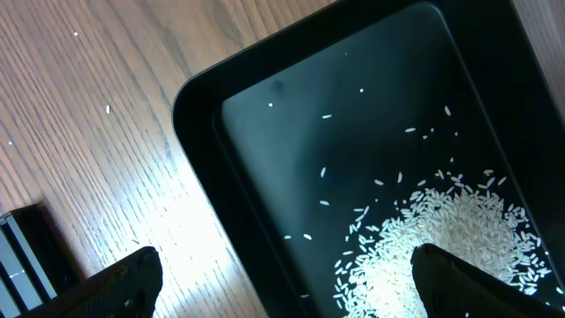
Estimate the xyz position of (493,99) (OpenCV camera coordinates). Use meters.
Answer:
(0.129, -0.037, 0.175)

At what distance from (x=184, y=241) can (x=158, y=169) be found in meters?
0.06

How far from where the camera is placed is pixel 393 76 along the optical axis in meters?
0.18

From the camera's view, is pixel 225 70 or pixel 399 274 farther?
pixel 399 274

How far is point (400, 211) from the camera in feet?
0.63

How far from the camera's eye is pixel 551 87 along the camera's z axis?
0.18 m

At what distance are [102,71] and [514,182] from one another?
288 millimetres

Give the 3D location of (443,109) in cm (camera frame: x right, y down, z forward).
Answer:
(10.3, -3.3, 18.4)

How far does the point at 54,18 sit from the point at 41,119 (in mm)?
71

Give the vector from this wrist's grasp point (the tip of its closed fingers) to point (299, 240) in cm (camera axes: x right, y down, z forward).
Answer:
(1.1, 2.3, 10.4)

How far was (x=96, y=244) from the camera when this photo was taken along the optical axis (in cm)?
21.4

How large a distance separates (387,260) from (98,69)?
241mm

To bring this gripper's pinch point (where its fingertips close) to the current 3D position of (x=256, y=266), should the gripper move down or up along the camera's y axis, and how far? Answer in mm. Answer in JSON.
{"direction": "down", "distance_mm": 33}

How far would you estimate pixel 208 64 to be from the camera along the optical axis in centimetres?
19.3

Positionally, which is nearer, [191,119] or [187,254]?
[191,119]

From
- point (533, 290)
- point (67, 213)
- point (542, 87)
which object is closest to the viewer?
point (542, 87)

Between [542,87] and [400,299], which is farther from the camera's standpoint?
[400,299]

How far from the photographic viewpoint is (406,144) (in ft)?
0.61

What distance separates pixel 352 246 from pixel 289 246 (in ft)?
0.14

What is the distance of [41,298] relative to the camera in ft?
0.65

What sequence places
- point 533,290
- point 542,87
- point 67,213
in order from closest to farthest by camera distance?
point 542,87 → point 533,290 → point 67,213

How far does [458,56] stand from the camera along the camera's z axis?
0.18m

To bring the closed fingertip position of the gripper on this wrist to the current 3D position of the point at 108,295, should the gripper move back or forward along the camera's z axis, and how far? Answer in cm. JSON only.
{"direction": "back", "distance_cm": 2.5}

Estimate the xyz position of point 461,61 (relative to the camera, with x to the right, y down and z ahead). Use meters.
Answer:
(0.112, -0.062, 0.180)

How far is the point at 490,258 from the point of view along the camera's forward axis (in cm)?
19.1

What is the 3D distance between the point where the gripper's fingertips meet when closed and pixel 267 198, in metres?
0.10

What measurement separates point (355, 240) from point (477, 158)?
3.78 inches
